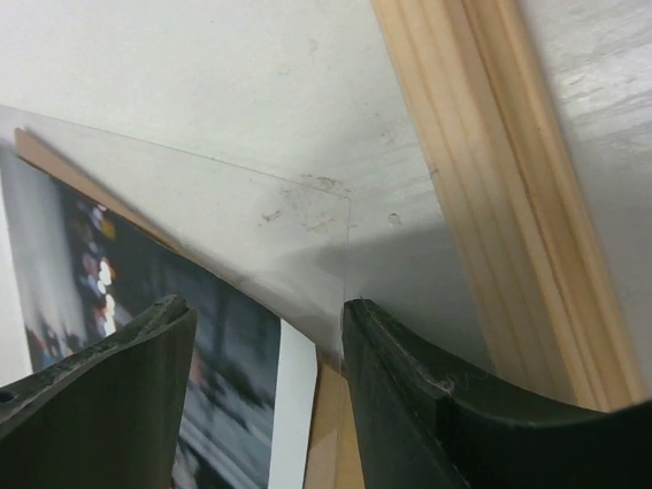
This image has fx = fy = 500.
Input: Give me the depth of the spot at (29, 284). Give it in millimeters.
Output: 330 mm
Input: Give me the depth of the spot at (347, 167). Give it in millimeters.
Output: 142 mm
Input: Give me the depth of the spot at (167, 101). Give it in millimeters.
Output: 187 mm
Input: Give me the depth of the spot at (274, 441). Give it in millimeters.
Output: 193 mm
